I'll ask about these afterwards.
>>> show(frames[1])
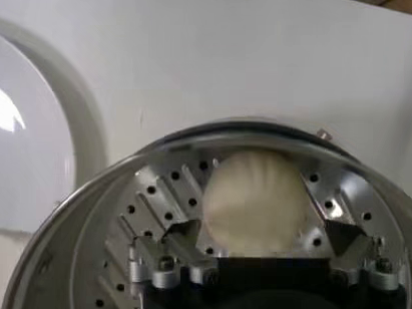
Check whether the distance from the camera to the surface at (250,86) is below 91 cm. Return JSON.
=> {"value": true}
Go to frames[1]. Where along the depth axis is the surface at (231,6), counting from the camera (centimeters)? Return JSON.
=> {"value_cm": 37.0}
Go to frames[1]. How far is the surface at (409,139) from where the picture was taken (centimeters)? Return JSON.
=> {"value_cm": 37.5}
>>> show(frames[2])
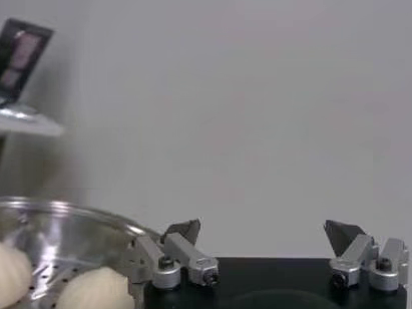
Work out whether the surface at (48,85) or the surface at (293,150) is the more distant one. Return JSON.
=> {"value": "surface at (48,85)"}
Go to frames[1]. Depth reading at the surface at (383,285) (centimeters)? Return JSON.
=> {"value_cm": 14.1}
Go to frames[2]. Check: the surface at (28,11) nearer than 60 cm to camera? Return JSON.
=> {"value": false}
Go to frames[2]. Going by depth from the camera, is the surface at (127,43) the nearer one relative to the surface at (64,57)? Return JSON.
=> {"value": true}
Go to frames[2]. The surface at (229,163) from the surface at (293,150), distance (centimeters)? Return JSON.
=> {"value_cm": 13.1}
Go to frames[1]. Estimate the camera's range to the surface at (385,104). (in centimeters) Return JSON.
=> {"value_cm": 37.0}
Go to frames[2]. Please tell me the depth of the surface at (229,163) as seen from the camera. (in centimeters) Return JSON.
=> {"value_cm": 58.7}
